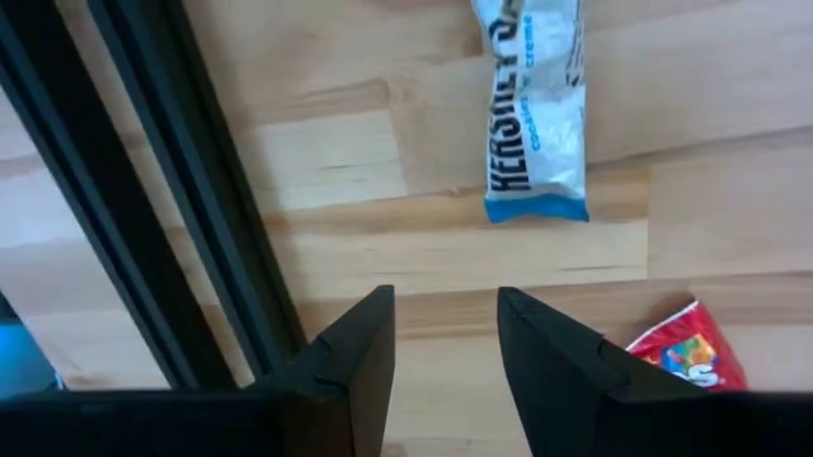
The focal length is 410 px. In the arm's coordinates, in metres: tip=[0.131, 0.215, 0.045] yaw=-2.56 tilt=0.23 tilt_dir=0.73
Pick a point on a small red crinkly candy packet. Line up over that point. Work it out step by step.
Small red crinkly candy packet: pixel (684, 347)
Going straight down, the gripper lands at: (468, 230)
Gap right in the picture ≈ 0.079 m
Gap up in the picture ≈ -0.034 m
Picture right, in the arm's axes = (cos(yaw), sin(yaw)) = (cos(-2.56), sin(-2.56)) = (-0.836, -0.549)
Picture up, in the arm's axes = (-sin(yaw), cos(yaw)) = (0.549, -0.836)
Move = gap right × picture right + gap up × picture up = 0.079 × (-0.836, -0.549) + (-0.034) × (0.549, -0.836) = (-0.085, -0.015) m
New position = tip + move = (0.131, 0.215) + (-0.085, -0.015) = (0.046, 0.200) m
Distance to move = √((-0.085)² + (-0.015)²) = 0.086 m
Already lined up (within 0.02 m)? 0.086 ≥ 0.02, so no
